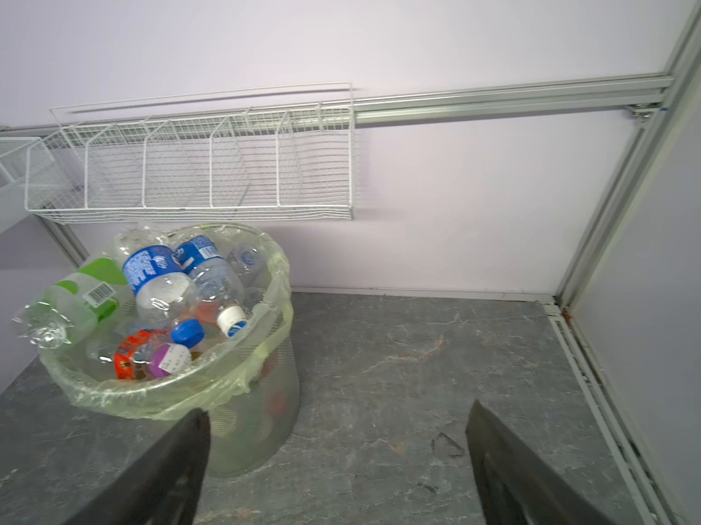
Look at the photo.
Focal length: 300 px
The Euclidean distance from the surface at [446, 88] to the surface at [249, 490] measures 0.646 metres.
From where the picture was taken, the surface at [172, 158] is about 0.591 metres away.
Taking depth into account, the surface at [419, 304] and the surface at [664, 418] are 0.393 metres apart.
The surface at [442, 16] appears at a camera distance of 0.419 metres.
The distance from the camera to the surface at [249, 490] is 0.455 metres.
